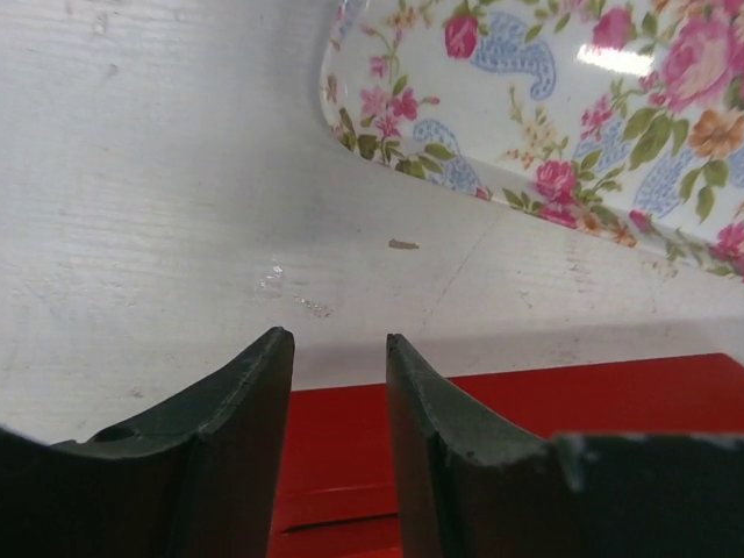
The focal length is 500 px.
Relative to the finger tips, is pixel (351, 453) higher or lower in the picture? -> lower
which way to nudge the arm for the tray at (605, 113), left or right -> right
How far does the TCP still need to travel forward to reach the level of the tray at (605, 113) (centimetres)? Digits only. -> 8.5
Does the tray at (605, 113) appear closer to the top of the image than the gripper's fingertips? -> yes
